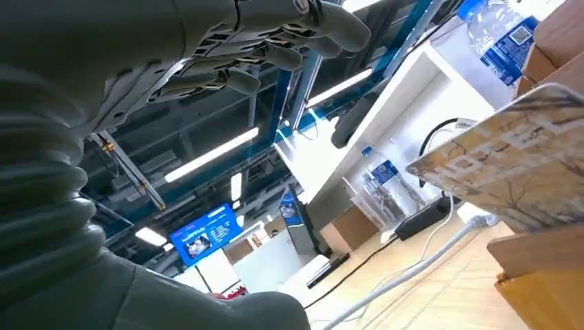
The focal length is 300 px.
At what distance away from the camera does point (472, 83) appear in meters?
0.395

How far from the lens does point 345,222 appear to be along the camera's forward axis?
103.5cm

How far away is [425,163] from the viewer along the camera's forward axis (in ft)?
0.337

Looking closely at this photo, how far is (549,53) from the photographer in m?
0.200

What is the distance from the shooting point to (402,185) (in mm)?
802

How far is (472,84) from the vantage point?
0.395 meters

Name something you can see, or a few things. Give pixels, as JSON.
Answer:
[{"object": "card", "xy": [513, 169]}]

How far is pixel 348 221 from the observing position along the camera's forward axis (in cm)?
103.4

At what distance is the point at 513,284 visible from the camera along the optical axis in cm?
12.7
